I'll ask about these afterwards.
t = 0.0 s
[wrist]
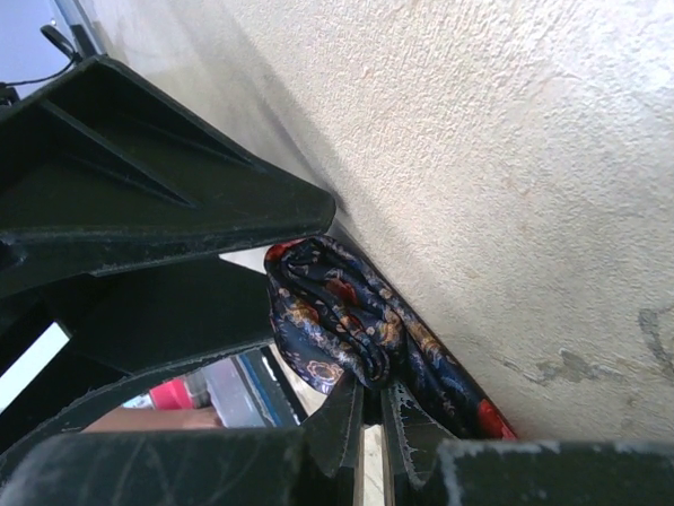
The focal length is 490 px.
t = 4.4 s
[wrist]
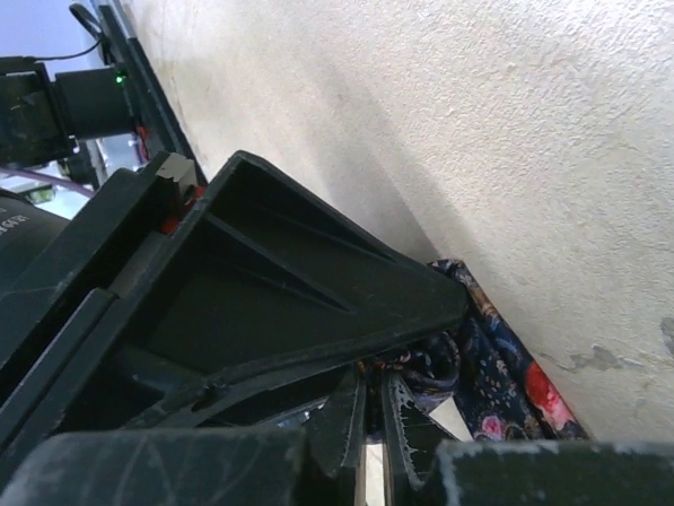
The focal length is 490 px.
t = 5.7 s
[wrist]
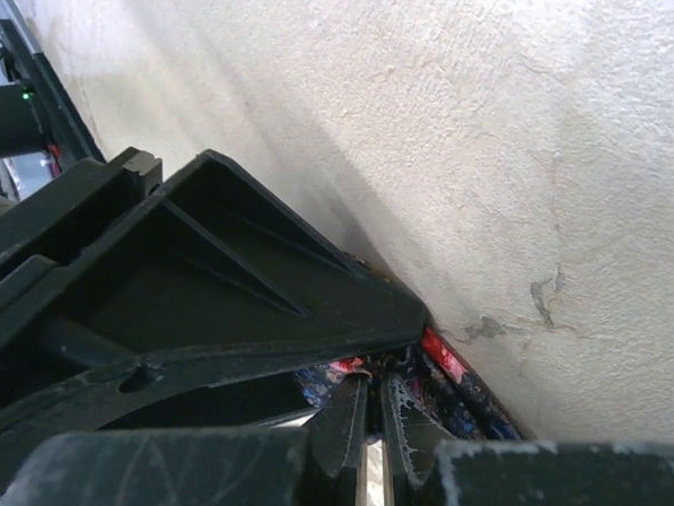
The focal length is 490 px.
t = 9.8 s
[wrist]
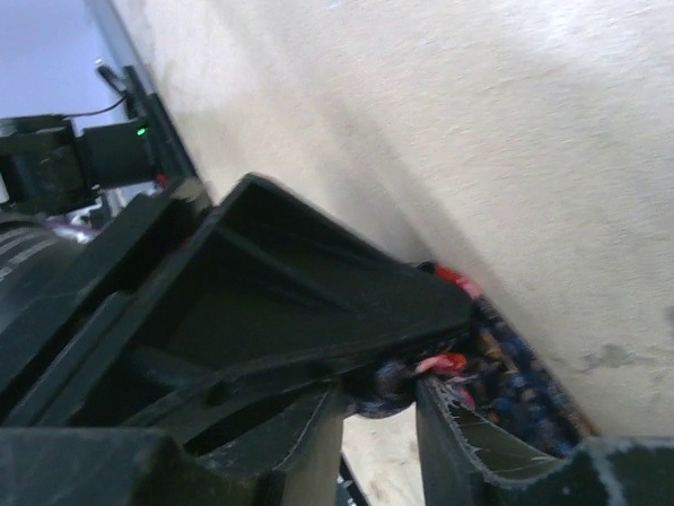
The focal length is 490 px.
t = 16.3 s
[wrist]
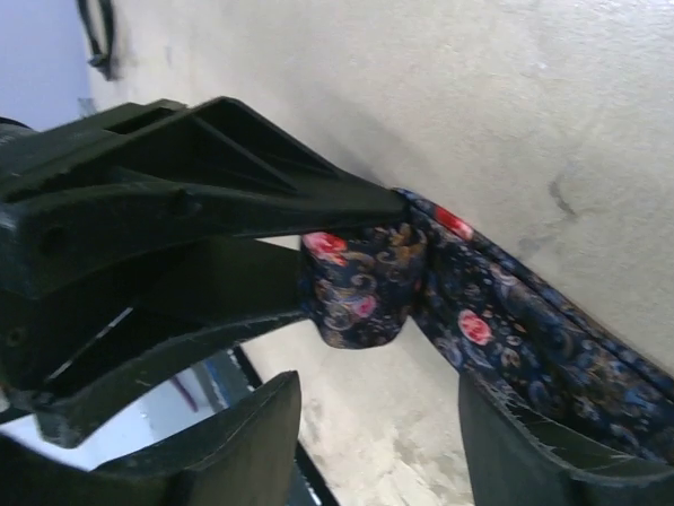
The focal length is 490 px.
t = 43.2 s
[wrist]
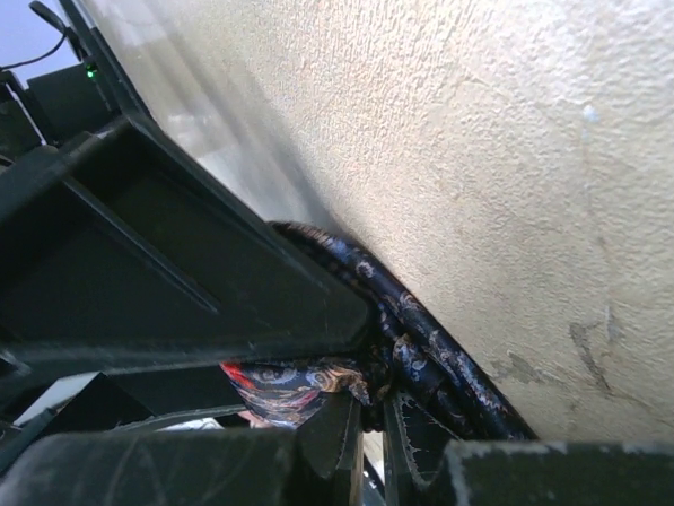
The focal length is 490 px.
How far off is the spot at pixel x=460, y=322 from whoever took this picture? 9.9 centimetres.
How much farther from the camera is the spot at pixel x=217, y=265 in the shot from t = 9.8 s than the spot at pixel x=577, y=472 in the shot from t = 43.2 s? 10.9 centimetres.
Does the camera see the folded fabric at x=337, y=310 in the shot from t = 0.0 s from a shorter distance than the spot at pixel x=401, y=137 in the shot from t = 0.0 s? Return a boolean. False
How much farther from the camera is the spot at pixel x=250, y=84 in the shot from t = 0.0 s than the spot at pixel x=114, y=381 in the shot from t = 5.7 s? 7.5 centimetres.
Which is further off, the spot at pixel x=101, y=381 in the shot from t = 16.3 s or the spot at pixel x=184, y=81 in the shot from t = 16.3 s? The spot at pixel x=184, y=81 in the shot from t = 16.3 s.
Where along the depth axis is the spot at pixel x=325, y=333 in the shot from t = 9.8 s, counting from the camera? 13.7 centimetres.
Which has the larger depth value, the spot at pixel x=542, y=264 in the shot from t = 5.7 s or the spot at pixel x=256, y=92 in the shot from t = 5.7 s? The spot at pixel x=256, y=92 in the shot from t = 5.7 s.
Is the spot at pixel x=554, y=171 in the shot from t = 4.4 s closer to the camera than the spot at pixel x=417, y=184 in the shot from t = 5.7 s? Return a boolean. True
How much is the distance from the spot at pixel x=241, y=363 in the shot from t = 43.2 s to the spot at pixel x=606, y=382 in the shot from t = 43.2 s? 9.0 centimetres.
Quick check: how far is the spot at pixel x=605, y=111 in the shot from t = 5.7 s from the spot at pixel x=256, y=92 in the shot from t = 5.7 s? 13.3 centimetres.
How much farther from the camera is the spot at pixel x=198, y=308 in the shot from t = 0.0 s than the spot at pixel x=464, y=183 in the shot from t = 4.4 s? 4.9 centimetres.
